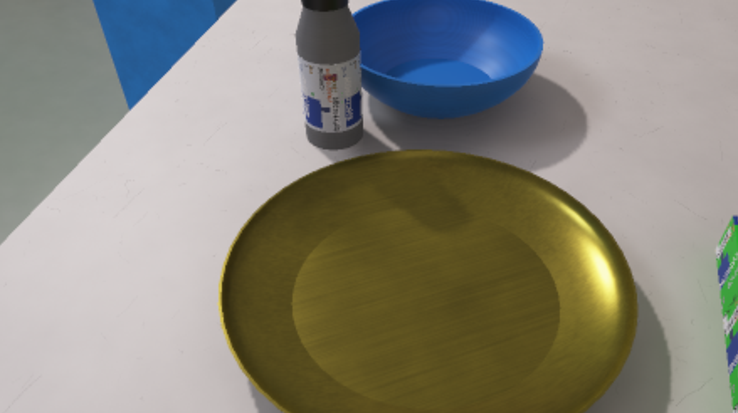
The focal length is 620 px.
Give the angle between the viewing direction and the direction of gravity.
50°
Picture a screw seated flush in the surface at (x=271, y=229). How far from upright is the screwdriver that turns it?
31°
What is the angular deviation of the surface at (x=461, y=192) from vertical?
68°
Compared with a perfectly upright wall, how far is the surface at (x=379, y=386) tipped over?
90°
